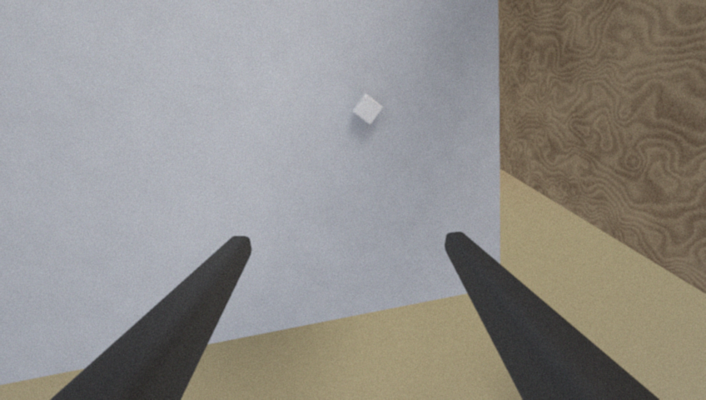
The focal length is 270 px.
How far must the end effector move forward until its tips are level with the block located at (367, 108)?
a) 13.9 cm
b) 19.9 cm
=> b) 19.9 cm
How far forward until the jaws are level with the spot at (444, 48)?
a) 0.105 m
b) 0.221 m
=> b) 0.221 m
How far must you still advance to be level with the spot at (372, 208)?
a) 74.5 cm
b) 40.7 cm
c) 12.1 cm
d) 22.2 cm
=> d) 22.2 cm
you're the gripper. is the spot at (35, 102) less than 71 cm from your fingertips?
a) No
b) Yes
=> b) Yes
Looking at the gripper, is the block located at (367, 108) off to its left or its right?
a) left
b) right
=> b) right
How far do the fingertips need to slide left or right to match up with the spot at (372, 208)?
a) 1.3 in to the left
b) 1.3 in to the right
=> b) 1.3 in to the right
